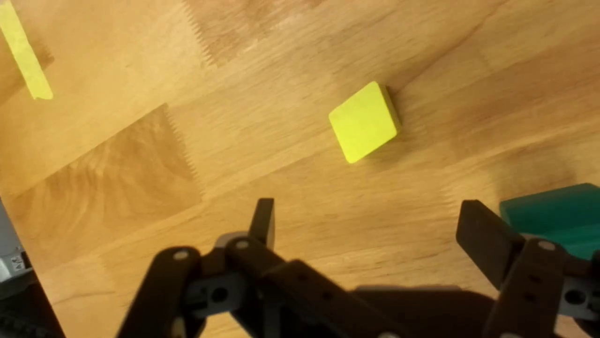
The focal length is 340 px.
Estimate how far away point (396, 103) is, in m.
0.195
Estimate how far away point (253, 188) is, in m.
0.238
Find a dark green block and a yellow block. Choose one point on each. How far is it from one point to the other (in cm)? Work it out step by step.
Dark green block: at (555, 215), depth: about 15.2 cm
Yellow block: at (363, 119), depth: about 17.1 cm
Gap in the image plane: about 9.3 cm
Depth gap = 17.1 - 15.2 = 1.9 cm
Distance = sqrt(gap in the image plane^2 + depth gap^2) = sqrt(9.3^2 + 1.9^2) = 9.5 cm
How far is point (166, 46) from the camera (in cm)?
24.3
